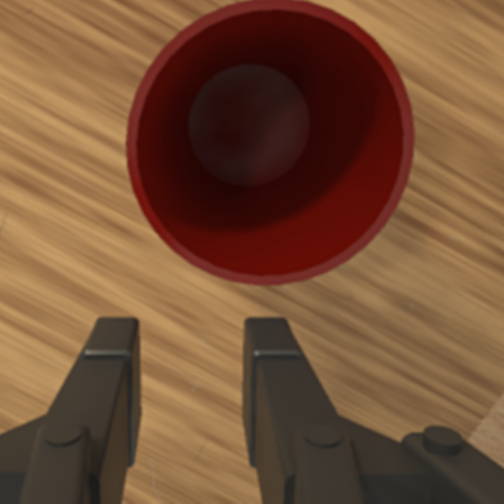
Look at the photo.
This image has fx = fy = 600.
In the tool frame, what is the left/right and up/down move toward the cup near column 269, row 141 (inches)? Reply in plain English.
1.3 in right and 1.4 in up.
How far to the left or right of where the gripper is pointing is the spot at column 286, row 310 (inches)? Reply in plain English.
From here, 1.7 in right.
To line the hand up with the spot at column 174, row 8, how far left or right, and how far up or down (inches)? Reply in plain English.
You'd go 0.3 in left and 3.5 in up.
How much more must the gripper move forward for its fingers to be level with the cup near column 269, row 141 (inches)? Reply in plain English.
5.6 in or so.
